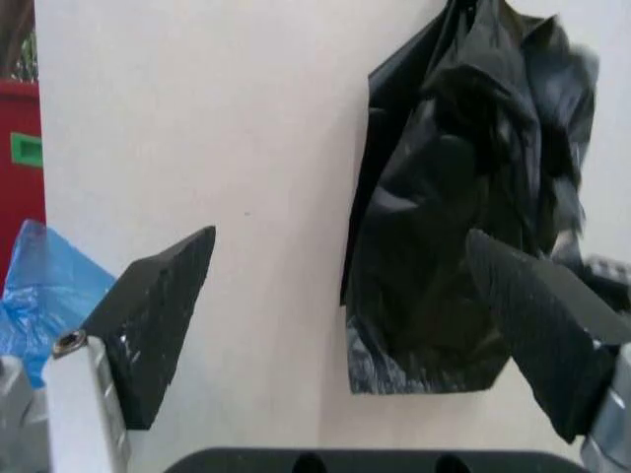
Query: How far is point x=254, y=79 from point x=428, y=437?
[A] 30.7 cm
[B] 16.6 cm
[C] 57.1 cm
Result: [C] 57.1 cm
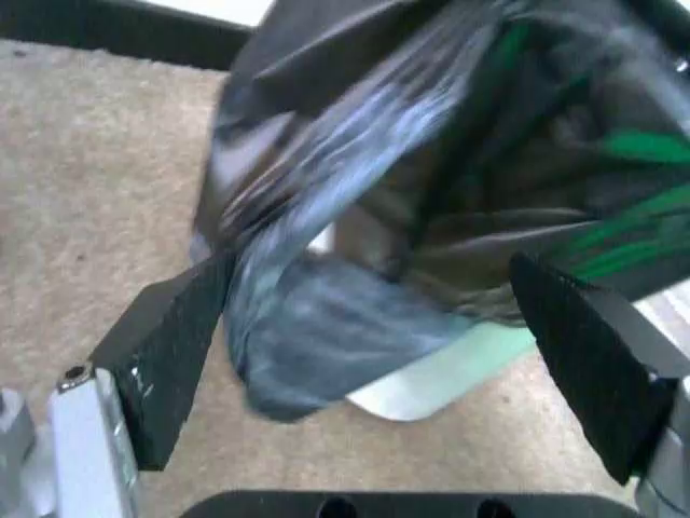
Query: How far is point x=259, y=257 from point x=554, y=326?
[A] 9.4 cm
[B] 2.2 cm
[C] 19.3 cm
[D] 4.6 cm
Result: [A] 9.4 cm
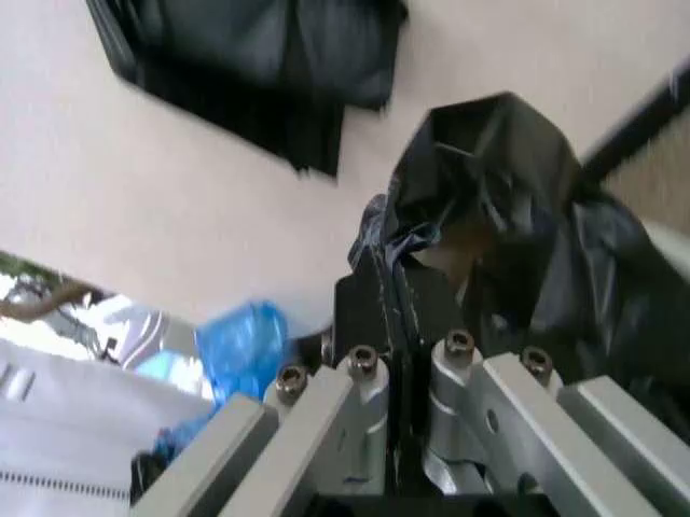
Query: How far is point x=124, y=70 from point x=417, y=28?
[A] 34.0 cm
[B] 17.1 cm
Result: [A] 34.0 cm
